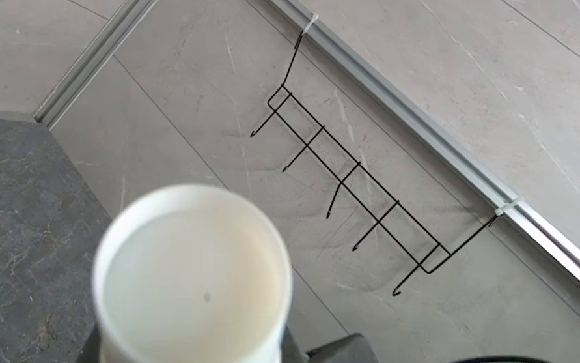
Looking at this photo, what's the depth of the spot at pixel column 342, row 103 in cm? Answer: About 74.8 cm.
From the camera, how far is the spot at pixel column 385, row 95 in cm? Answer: About 71.6 cm.
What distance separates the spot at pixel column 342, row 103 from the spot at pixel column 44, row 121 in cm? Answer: About 57.3 cm.
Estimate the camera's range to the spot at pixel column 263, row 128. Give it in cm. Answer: About 77.0 cm.
